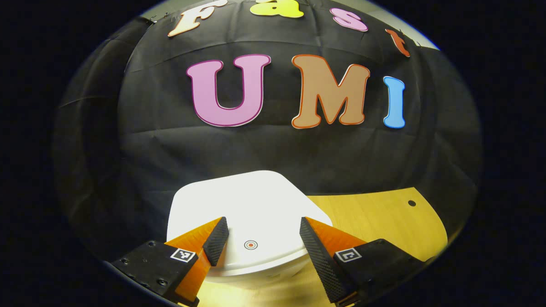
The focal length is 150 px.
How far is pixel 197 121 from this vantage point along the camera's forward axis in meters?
0.49

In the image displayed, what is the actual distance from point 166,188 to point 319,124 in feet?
2.60

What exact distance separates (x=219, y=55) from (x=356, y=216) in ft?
2.78

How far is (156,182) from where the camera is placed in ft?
1.81

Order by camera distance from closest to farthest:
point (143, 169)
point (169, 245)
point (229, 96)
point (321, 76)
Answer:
point (169, 245) → point (321, 76) → point (229, 96) → point (143, 169)

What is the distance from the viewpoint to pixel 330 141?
52.9 cm

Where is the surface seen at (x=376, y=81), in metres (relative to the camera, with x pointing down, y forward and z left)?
(-0.331, 0.396, -0.423)

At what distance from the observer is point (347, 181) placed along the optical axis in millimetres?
601

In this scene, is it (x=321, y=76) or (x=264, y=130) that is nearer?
(x=321, y=76)

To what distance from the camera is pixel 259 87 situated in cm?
44.0

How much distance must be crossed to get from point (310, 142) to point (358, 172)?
297 millimetres

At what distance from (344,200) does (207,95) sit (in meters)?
0.73

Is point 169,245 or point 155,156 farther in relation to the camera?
point 155,156

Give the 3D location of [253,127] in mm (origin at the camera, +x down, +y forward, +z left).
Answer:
(-105, 507, 68)

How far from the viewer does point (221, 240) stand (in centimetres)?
11.0

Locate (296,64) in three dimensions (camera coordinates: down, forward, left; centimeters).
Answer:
(-31.1, 36.0, -7.7)

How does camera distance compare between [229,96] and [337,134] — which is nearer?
[229,96]

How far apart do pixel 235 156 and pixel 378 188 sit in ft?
2.39

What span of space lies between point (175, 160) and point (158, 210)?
0.46m

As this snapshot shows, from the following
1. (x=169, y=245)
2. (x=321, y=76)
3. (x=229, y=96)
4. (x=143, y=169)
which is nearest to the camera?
(x=169, y=245)

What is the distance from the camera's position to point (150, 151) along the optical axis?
492 mm

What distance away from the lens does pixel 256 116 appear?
48.8 centimetres

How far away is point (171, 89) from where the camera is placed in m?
0.42
